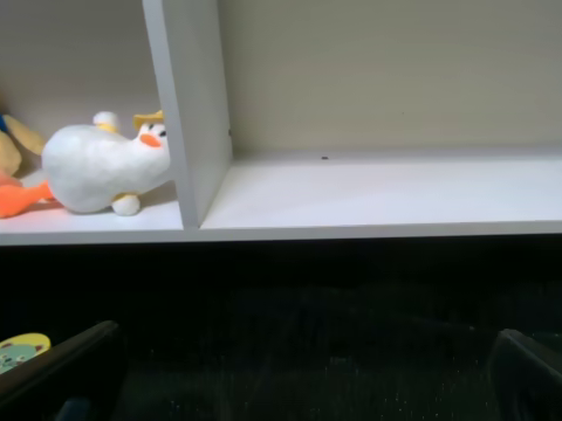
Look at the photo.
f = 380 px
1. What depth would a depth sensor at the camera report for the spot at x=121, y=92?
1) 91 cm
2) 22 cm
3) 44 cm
3) 44 cm
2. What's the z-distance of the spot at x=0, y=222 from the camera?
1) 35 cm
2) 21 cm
1) 35 cm
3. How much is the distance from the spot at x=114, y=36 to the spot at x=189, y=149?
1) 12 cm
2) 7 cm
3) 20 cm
3) 20 cm
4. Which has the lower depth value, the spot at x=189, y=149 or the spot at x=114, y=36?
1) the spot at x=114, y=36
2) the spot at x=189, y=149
2) the spot at x=189, y=149
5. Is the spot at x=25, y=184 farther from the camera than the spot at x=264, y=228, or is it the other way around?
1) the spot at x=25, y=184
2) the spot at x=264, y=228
1) the spot at x=25, y=184
